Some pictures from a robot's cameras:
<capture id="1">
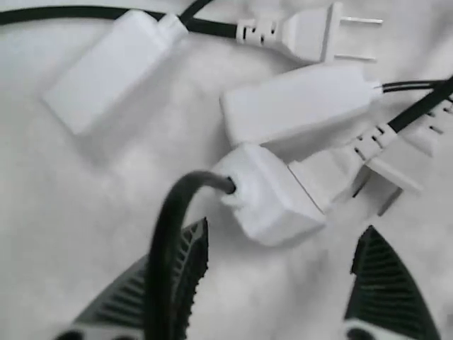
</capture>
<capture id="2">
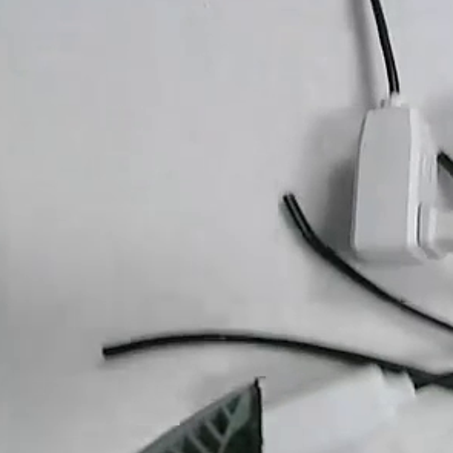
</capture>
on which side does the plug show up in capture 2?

Right

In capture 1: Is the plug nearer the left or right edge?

Left

